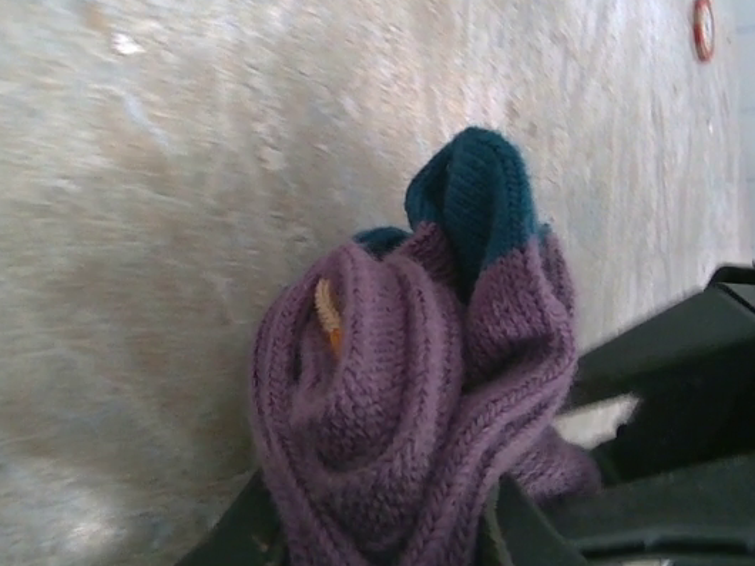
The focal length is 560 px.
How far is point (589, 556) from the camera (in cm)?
9.6
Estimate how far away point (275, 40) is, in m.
0.101
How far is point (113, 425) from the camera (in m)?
0.080
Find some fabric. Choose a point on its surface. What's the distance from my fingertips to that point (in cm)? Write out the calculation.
Where the fingertips would meet: at (379, 450), depth: about 9.6 cm
Fabric: at (391, 419), depth: about 6.7 cm
Ahead = object depth - fingertip depth = 6.7 - 9.6 = -2.9 cm
Right of the fingertips: about 0.1 cm
Down from the fingertips: about -1.3 cm
Straight-line distance = sqrt(ahead^2 + right^2 + down^2) = sqrt((-2.9)^2 + 0.1^2 + (-1.3)^2) = 3.2 cm
